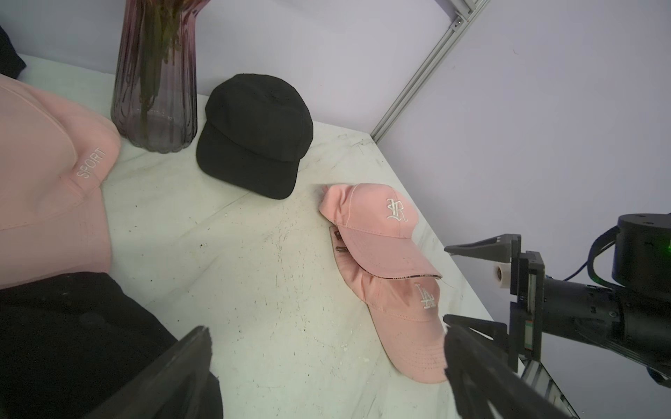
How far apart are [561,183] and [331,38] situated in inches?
23.21

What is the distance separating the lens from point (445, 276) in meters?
0.56

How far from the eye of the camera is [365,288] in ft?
1.28

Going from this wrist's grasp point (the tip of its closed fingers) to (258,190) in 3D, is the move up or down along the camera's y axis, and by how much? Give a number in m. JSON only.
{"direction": "up", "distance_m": 0.075}

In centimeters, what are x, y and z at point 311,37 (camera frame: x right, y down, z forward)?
(-4.1, -34.1, 50.4)

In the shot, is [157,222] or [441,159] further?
[441,159]

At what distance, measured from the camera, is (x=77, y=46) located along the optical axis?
0.36 meters

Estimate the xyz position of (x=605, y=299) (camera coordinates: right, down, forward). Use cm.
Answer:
(28.4, 9.0, 24.2)

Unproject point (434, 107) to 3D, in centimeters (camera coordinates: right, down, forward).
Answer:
(31.3, -28.1, 71.3)

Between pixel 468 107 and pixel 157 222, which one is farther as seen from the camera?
pixel 468 107

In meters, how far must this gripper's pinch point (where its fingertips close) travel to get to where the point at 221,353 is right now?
0.22

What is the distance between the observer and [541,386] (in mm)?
506

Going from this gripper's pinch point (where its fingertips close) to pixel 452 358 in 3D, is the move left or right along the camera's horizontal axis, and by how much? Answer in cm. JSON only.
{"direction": "right", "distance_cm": 4.7}

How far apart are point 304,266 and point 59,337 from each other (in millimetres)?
258

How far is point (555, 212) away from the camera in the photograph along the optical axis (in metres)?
0.53

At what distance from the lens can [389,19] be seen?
0.55 metres

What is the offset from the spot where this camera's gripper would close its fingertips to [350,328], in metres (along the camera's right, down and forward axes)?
(0.029, 0.120, 0.255)

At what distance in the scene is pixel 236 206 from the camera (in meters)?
0.37

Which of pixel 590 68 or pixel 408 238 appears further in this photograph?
pixel 590 68

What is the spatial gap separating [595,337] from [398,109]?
69.3 cm

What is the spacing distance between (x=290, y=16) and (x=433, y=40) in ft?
1.39

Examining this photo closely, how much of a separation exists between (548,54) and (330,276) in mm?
652

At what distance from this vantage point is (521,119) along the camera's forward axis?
22.07 inches

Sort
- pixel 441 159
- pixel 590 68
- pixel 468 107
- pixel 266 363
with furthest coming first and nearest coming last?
pixel 441 159 → pixel 468 107 → pixel 590 68 → pixel 266 363

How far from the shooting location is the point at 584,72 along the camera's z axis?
479mm

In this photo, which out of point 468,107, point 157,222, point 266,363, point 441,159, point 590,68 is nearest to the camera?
point 266,363

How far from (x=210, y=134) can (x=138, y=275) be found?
0.25 meters
